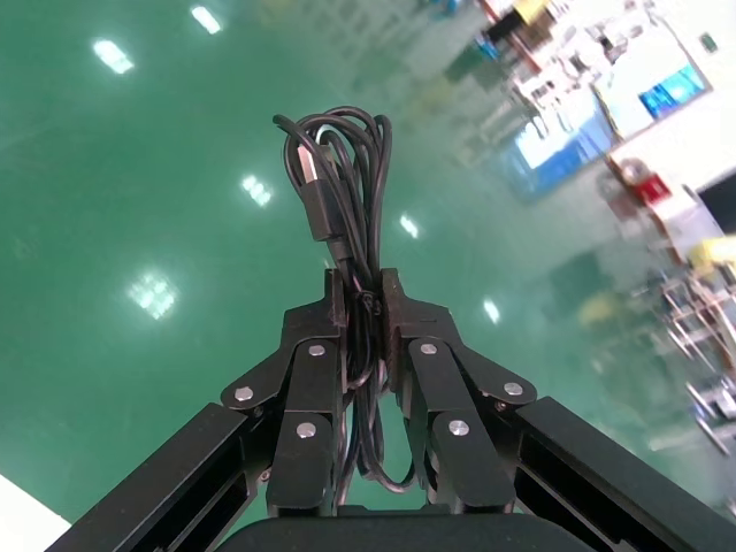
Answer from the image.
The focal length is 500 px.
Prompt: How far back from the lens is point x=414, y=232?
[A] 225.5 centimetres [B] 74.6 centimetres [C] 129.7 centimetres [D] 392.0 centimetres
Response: C

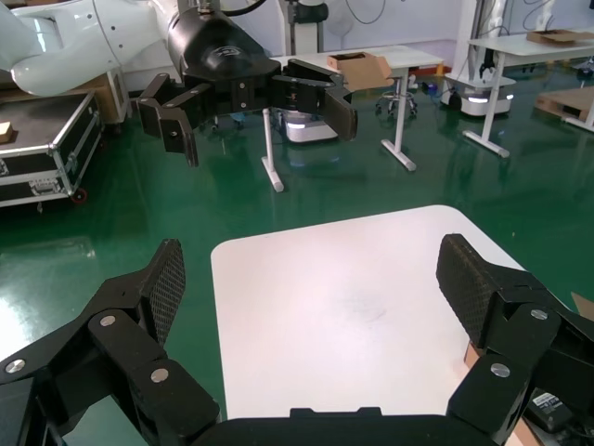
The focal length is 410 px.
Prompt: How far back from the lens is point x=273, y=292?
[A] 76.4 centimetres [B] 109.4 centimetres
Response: A

